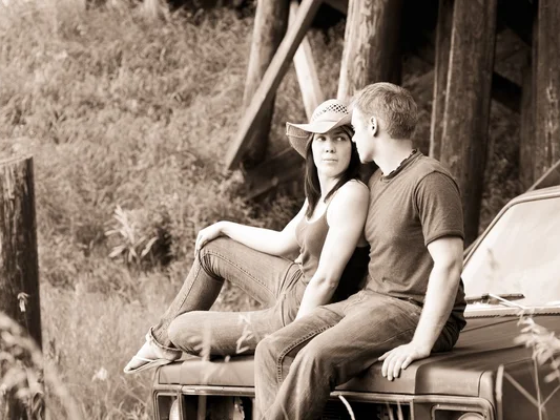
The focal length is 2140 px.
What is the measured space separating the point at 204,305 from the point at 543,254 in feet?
4.23

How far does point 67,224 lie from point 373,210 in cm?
1152

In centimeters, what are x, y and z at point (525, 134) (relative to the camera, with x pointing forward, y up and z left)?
(1550, 54, -178)

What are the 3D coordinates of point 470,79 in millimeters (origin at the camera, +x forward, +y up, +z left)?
(11983, 731, -1063)

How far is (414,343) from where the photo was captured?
5.98 meters

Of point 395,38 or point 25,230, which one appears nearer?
point 25,230

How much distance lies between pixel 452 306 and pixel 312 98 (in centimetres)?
962

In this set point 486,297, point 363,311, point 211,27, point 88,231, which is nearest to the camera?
point 363,311

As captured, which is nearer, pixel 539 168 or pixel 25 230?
pixel 25 230

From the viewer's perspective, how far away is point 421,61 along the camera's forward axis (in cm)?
1925

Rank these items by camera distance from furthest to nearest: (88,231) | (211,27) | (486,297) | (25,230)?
(211,27), (88,231), (25,230), (486,297)

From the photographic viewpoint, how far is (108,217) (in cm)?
1797

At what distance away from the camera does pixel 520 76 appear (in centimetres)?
1878

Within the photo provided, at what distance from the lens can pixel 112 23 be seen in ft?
78.4

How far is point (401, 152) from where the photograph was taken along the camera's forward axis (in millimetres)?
6558

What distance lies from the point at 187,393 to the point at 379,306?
1139mm

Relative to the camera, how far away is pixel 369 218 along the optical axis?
670 centimetres

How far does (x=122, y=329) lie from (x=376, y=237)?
574cm

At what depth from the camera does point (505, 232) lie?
8249 millimetres

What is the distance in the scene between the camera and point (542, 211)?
813 cm

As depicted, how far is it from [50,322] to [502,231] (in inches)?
192

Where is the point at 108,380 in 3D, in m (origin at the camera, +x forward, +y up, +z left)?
(10.45, -0.83, 0.83)

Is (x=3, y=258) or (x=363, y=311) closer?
(x=363, y=311)
